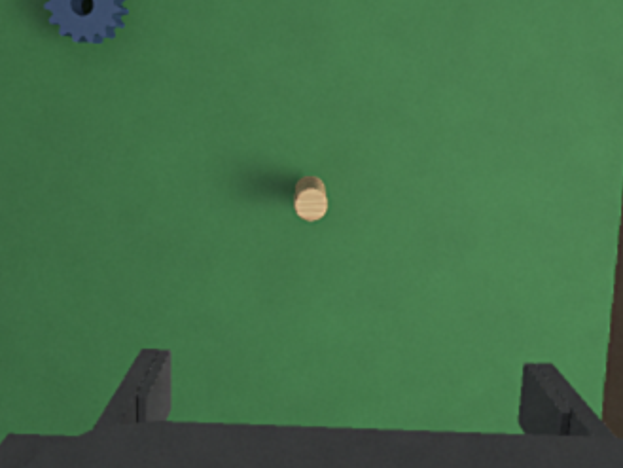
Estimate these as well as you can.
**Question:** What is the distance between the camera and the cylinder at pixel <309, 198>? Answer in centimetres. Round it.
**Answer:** 38

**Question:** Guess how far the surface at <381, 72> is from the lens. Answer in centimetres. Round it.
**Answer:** 40

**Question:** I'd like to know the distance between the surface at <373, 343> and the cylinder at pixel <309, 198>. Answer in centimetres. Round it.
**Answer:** 13

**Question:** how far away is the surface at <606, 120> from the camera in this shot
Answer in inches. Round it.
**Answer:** 16

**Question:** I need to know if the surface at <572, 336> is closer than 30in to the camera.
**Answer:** Yes

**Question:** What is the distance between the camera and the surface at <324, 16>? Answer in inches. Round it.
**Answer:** 15

